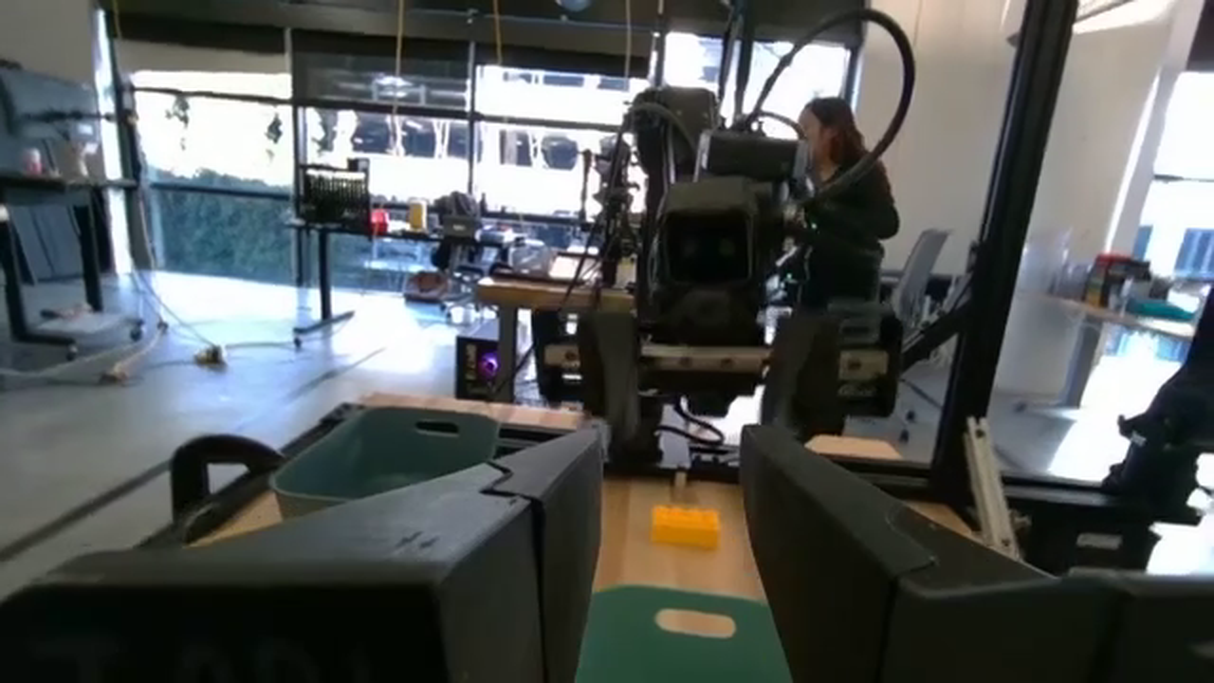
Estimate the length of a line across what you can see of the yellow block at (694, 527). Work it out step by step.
Physical size: about 6.4 cm
Endpoints: (653, 523), (719, 530)
Size in the image = sqrt((719 - 653)^2 + (530 - 523)^2) = 66 px
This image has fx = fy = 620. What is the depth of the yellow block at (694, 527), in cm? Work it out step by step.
Depth = focal length * physical size / size in the image = 620 * 6.4 / 66 = 60.1 cm
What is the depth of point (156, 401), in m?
2.661
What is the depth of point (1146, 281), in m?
3.226
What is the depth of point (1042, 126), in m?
0.608
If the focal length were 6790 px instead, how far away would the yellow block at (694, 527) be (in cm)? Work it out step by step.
Depth = focal length * physical size / size in the image = 6790 * 6.4 / 66 = 658.4 cm
